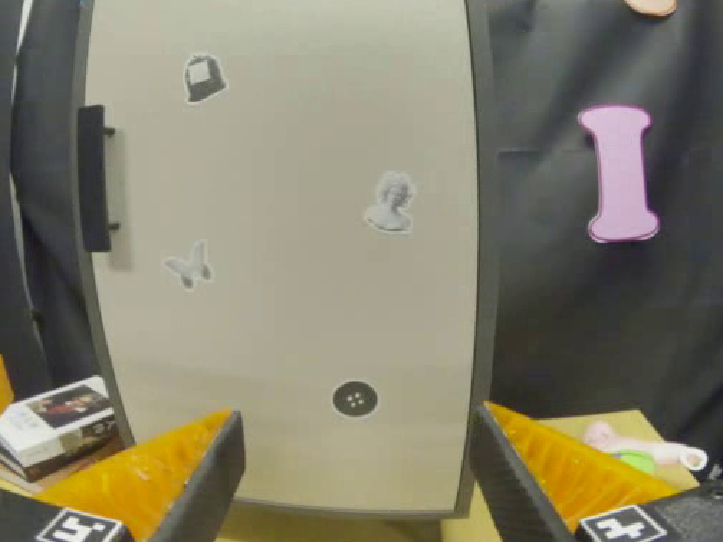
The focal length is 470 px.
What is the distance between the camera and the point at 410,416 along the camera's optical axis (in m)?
0.376

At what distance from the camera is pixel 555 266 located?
2.878ft

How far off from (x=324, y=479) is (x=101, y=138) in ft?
1.371

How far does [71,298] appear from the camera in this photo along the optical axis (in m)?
1.007

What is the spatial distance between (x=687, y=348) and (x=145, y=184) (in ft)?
3.423

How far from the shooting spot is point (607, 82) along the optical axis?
2.477 feet

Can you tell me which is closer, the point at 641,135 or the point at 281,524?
the point at 281,524

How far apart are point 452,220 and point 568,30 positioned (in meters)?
0.742

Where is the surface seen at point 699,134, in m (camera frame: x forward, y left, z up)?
(0.712, -0.687, 0.294)

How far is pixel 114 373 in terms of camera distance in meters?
0.421

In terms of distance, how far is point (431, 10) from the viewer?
0.304m

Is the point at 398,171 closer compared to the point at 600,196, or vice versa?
the point at 398,171

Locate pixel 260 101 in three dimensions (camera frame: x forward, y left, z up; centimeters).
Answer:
(34.0, 8.0, 15.3)

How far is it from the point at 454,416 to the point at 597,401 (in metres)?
0.731

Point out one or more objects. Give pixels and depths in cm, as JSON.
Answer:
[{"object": "magazines", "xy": [48, 423], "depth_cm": 57.2}, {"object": "closed cabinet", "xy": [286, 170], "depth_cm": 34.8}]

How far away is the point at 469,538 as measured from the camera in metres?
0.503

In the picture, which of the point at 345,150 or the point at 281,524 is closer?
the point at 345,150

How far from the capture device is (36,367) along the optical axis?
0.963 m
